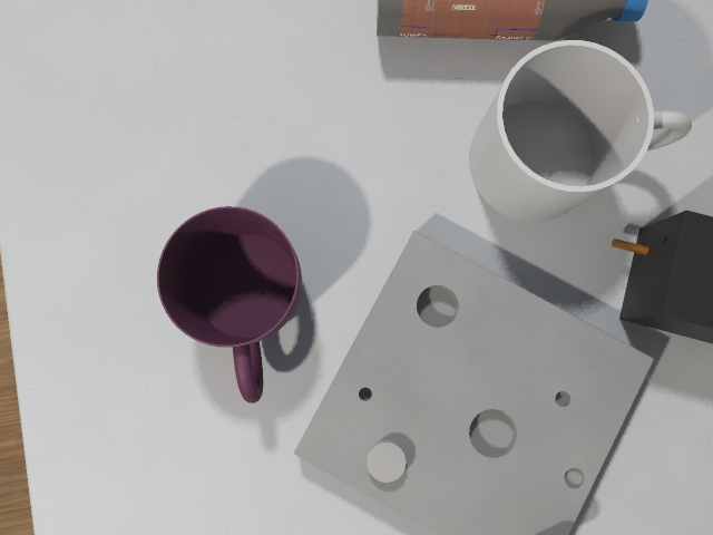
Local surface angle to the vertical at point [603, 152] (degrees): 0 degrees
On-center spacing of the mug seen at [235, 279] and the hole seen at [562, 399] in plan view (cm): 21 cm
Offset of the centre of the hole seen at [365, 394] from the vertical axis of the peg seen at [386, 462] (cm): 4 cm
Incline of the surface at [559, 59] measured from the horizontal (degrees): 90 degrees
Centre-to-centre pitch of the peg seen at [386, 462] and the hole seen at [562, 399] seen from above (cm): 11 cm
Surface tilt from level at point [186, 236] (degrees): 88 degrees
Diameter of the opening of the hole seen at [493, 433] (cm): 3 cm
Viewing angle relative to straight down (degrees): 6 degrees
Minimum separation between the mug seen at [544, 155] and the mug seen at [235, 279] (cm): 13 cm
